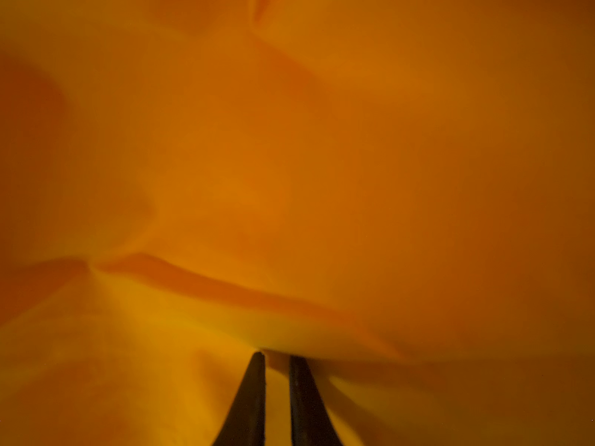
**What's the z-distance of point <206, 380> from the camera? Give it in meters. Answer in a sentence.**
Relative to the camera, point <206, 380> sits at a depth of 0.10 m.

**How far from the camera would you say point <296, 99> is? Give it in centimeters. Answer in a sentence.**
Point <296, 99> is at a depth of 8 cm.

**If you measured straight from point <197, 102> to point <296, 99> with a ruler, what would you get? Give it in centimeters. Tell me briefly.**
Straight-line distance, point <197, 102> to point <296, 99>: 3 cm.

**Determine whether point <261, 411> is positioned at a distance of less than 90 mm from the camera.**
yes

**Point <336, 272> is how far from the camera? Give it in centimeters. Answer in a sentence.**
The camera is separated from point <336, 272> by 8 cm.

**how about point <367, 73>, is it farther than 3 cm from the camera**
yes

